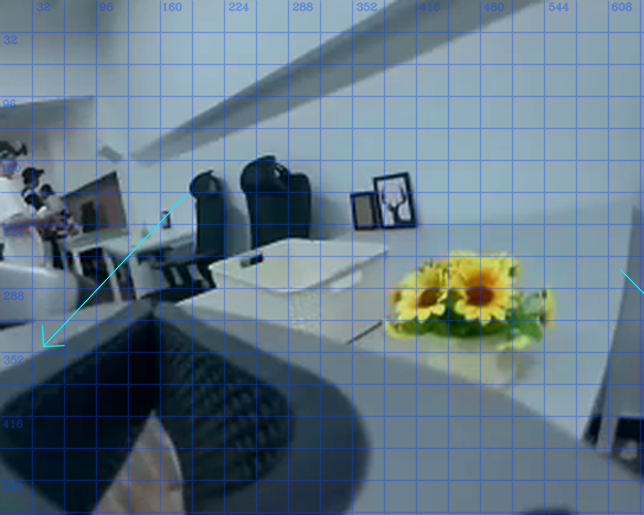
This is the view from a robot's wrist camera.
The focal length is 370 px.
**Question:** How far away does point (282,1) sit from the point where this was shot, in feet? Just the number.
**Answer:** 4

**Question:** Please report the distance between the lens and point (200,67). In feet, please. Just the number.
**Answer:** 5

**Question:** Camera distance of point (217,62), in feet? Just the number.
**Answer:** 5

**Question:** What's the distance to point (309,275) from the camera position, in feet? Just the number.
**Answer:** 3

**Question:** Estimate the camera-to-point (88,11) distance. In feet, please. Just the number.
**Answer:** 8

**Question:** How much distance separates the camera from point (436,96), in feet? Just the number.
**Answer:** 4

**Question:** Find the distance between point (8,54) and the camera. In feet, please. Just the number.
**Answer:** 6

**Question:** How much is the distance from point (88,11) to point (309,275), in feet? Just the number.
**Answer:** 11

